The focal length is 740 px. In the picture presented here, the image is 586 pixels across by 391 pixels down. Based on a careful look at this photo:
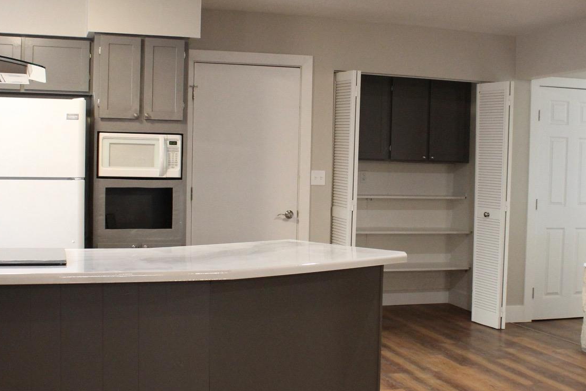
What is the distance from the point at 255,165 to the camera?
5.59 m

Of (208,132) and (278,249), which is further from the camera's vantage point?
(208,132)

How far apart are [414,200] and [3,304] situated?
4544 millimetres

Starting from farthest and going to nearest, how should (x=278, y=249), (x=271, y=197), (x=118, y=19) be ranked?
(x=271, y=197), (x=118, y=19), (x=278, y=249)

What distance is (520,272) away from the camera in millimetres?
6125

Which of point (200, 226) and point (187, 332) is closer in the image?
point (187, 332)

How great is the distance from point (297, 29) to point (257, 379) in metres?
3.42

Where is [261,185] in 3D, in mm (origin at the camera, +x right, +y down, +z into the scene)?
(-236, -78, 5610)

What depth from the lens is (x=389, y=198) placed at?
20.9 ft

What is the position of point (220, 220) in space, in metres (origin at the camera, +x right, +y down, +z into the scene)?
(-0.53, 0.19, 5.53)

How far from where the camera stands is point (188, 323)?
2763 mm

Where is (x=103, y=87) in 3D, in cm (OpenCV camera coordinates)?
(-121, -69, 480)

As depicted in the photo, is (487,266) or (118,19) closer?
(118,19)

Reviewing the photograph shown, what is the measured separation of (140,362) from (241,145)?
300 cm

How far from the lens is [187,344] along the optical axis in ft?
9.10

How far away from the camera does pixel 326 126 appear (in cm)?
578

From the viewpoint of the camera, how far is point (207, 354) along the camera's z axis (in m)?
2.79

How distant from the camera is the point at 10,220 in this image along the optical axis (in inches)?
181

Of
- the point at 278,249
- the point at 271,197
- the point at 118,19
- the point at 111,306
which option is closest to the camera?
the point at 111,306

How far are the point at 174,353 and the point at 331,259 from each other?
730 mm

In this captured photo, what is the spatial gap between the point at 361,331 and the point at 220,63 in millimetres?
2865

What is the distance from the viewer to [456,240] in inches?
263

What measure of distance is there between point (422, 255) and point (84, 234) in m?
3.14
